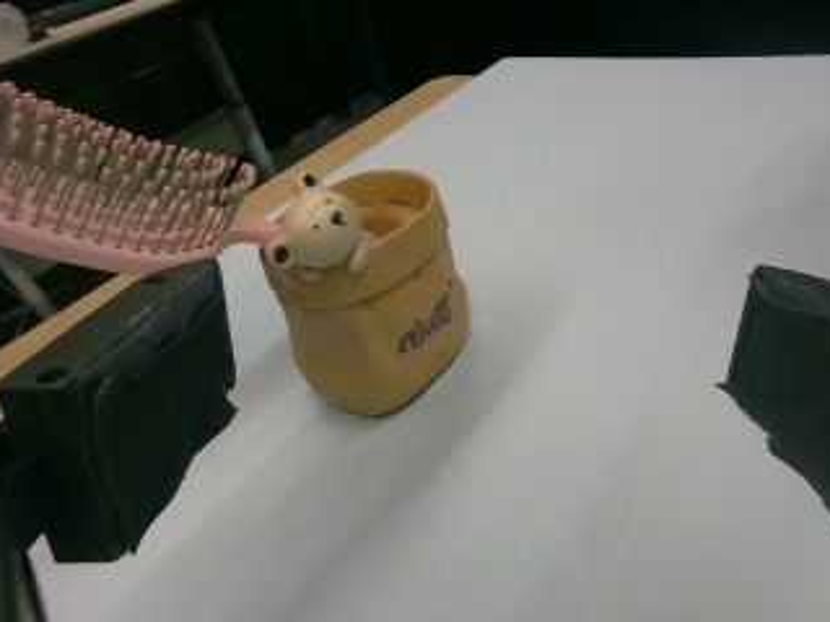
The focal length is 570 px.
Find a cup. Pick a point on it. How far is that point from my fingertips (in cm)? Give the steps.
Where the fingertips would meet: at (491, 321), depth ≈ 11.2 cm
Cup: at (374, 312), depth ≈ 21.4 cm
Forward = object depth − fingertip depth = 21.4 − 11.2 = 10.2 cm
Right of the fingertips ≈ -3.5 cm
Down from the fingertips ≈ -0.2 cm
Total distance = √(forward² + right² + down²) = √(10.2² + (-3.5)² + (-0.2)²) = 10.8 cm
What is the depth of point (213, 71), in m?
1.618
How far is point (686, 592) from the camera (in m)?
0.166
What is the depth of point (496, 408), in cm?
23.6
